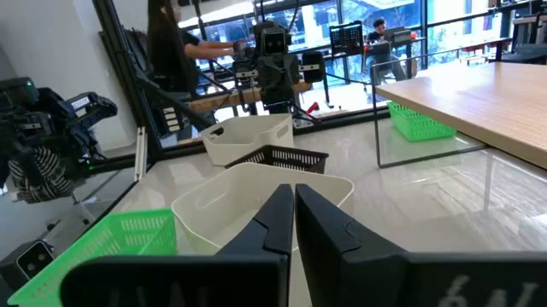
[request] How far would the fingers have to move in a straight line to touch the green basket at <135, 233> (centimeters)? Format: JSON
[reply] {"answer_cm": 38.5}
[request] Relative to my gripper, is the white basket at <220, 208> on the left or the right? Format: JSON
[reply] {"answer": "left"}
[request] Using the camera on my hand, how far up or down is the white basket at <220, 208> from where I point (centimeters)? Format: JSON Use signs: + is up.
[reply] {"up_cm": -17.2}
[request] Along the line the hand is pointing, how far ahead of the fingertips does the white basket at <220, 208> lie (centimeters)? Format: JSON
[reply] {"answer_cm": 27.2}
